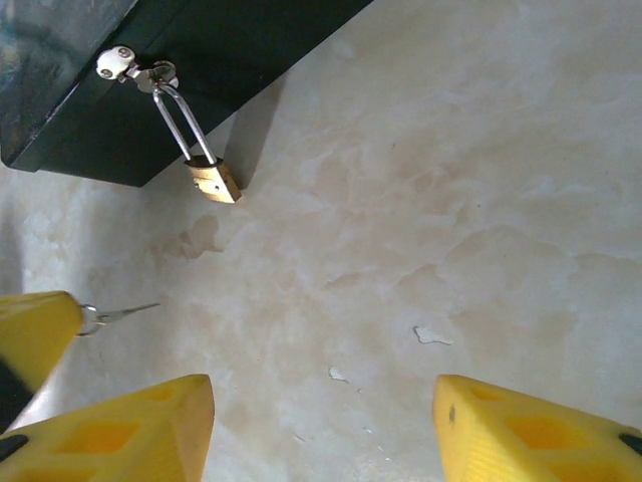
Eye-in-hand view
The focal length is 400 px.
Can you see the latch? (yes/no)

Yes

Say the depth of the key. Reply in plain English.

Close to 308 mm.

